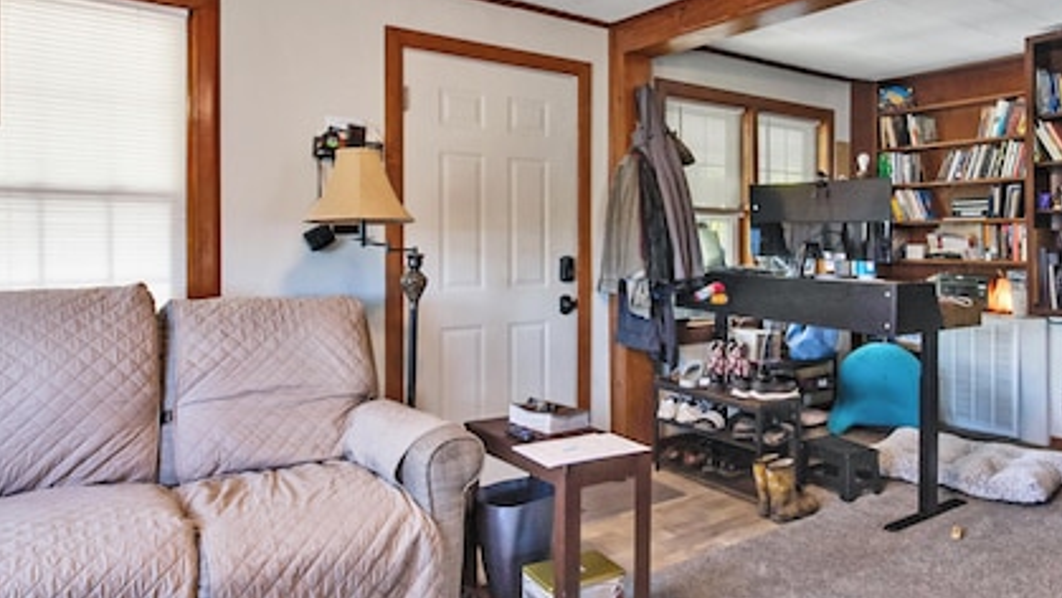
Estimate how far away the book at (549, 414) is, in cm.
239.5
